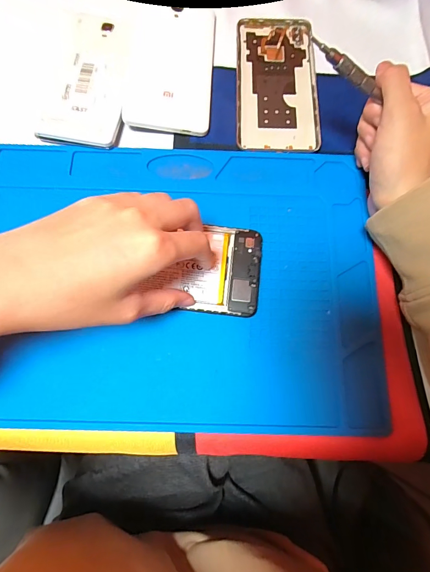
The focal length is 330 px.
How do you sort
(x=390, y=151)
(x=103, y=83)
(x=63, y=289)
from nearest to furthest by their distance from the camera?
(x=63, y=289) → (x=390, y=151) → (x=103, y=83)

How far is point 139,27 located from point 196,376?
32.6cm

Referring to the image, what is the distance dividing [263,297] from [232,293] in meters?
0.026

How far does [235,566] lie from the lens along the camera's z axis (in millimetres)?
280

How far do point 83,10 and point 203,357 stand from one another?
0.347 m

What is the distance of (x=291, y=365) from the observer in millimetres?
248

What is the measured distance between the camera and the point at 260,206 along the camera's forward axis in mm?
279

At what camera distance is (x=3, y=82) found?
0.304m

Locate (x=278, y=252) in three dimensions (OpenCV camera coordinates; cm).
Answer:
(5.2, -2.7, 26.8)

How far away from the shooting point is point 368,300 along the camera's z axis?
25.6 centimetres

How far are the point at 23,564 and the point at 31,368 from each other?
0.412 ft

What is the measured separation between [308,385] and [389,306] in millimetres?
89

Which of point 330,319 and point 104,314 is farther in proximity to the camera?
point 330,319

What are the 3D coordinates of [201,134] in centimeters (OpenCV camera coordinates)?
(-1.2, -13.5, 29.4)

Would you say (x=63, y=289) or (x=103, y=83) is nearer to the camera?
(x=63, y=289)

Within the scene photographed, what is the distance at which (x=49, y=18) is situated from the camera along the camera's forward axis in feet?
1.038

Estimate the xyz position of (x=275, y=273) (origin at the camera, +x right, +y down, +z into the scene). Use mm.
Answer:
(48, -10, 264)

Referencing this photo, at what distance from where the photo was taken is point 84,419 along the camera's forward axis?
234 millimetres

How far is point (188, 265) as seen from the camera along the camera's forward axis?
0.833ft

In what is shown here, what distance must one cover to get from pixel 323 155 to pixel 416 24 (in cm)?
17.8

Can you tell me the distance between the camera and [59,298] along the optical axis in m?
0.164

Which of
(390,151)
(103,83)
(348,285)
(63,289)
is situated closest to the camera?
(63,289)

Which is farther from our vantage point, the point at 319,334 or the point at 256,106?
the point at 256,106
